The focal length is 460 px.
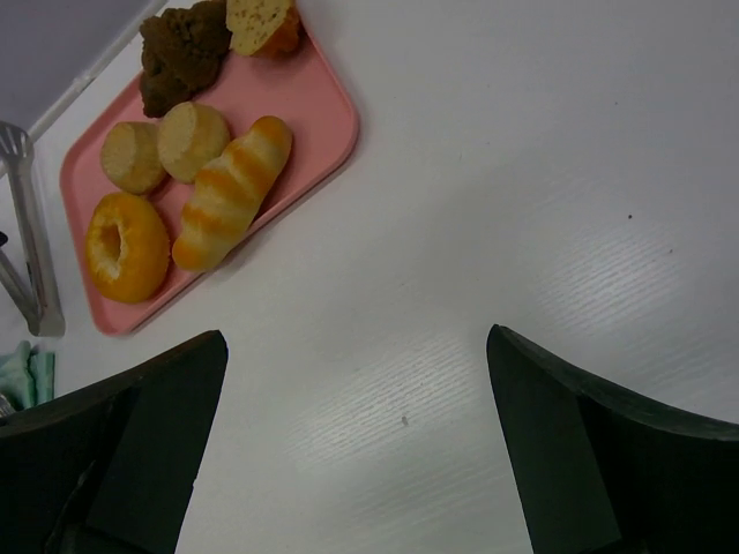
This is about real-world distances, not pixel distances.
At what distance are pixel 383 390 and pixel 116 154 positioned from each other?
0.993ft

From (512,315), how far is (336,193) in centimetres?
15.0

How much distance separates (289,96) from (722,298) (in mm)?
314

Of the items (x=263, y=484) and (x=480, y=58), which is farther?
(x=263, y=484)

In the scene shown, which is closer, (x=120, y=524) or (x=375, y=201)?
(x=120, y=524)

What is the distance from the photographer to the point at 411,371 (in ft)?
0.936

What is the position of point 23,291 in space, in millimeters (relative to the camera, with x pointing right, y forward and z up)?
(-376, 487, -12)

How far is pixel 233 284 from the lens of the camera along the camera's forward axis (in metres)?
0.359

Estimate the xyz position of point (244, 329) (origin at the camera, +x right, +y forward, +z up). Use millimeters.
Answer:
(-98, 349, -38)

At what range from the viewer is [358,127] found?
1.062ft

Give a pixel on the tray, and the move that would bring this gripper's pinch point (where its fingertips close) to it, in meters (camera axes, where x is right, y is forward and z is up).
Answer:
[312, 110], offset (-0.040, 0.197, 0.148)

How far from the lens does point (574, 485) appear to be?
0.084m

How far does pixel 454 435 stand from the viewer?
0.268m

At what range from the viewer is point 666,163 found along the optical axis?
0.239 metres

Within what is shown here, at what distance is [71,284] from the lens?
45.6 centimetres

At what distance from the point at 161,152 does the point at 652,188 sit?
0.344 m

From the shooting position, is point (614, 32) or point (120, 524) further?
point (614, 32)

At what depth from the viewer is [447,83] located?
301 millimetres
